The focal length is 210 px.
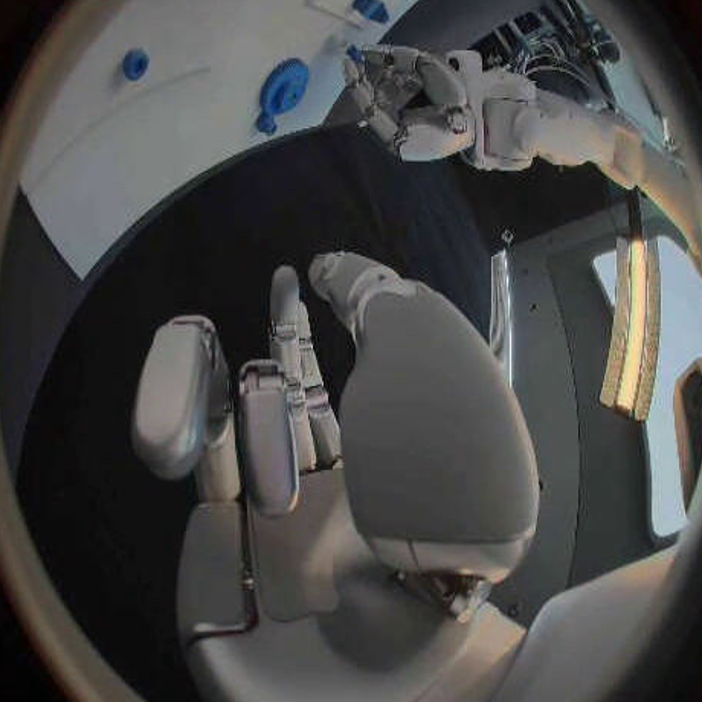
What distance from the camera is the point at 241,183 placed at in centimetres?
20.3

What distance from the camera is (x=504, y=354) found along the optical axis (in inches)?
68.54

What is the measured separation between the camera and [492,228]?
6.559 feet

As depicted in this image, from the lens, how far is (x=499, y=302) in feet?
6.455

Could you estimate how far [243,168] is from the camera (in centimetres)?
19.8

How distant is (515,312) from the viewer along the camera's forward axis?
179.5 centimetres

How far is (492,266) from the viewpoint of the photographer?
7.200ft
